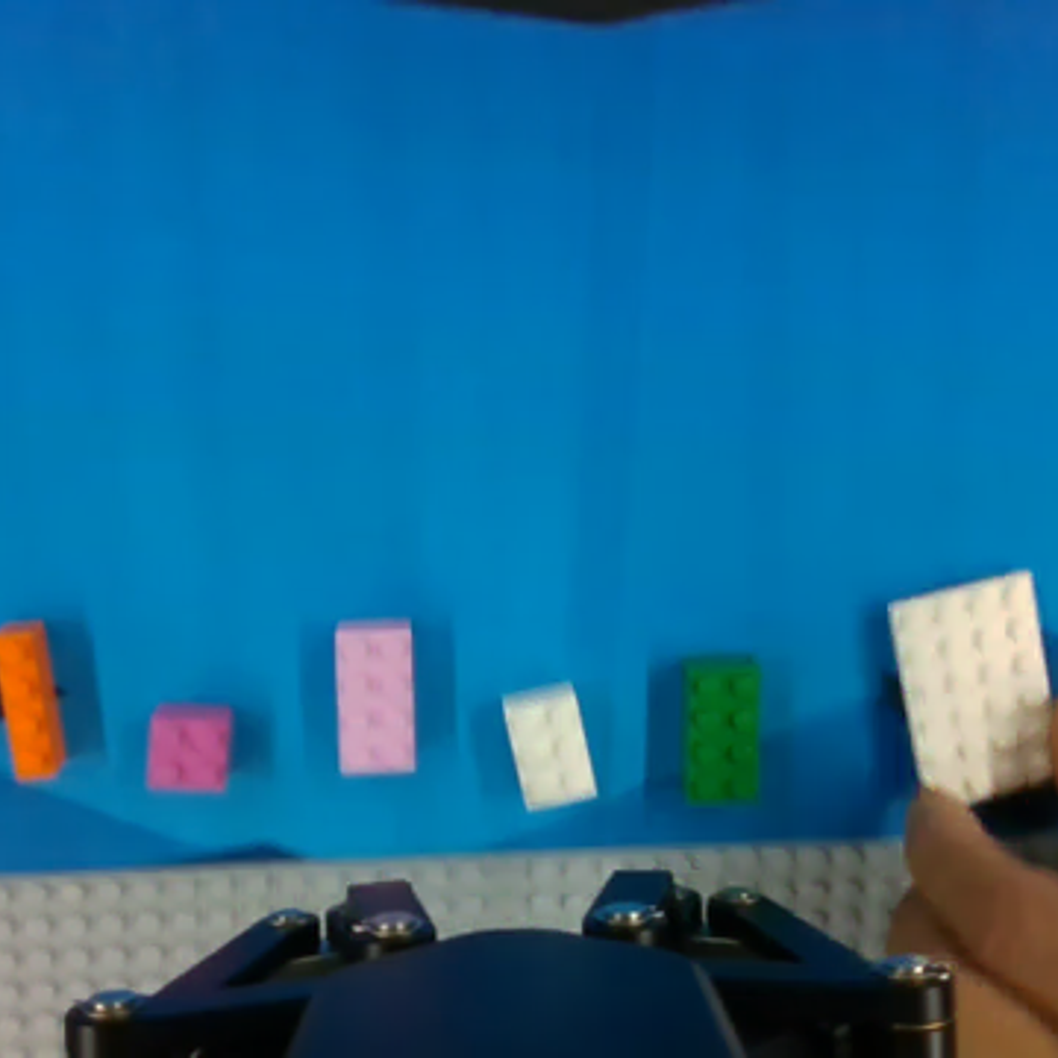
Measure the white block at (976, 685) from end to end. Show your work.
Actual size ≈ 4.8 cm
Endpoints: (959, 590), (996, 795)
Size in pixels = √((996 − 959)² + (795 − 590)²) = 208 px
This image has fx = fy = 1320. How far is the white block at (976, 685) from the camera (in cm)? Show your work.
Depth = focal length × actual size ÷ size in pixels = 1320 × 4.8 ÷ 208 = 30.5 cm
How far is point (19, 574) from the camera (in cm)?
28.3
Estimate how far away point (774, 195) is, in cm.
28.3
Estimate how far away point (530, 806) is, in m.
0.29
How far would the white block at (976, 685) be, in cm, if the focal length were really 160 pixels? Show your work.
Depth = focal length × actual size ÷ size in pixels = 160 × 4.8 ÷ 208 = 3.7 cm
